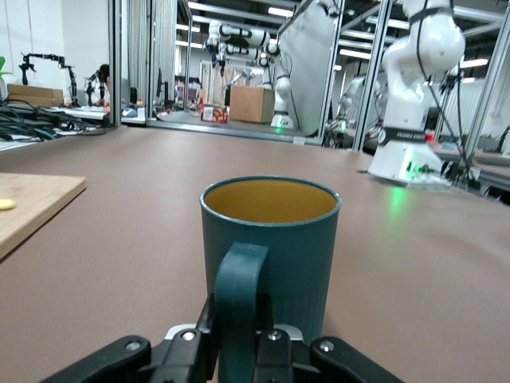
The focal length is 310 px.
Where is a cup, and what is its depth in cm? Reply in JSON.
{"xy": [269, 225], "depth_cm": 13.2}
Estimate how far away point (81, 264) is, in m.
0.287
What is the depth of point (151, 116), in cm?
212.0
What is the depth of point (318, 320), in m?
0.163
